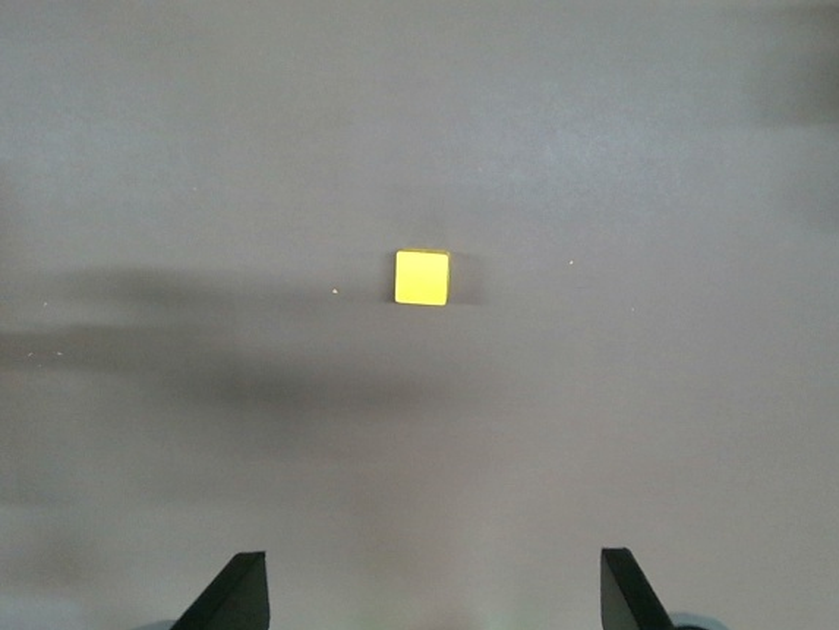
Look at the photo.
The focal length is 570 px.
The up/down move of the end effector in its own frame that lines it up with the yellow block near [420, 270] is 3.7 inches up.
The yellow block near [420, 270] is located 15.8 inches from the end effector's fingertips.
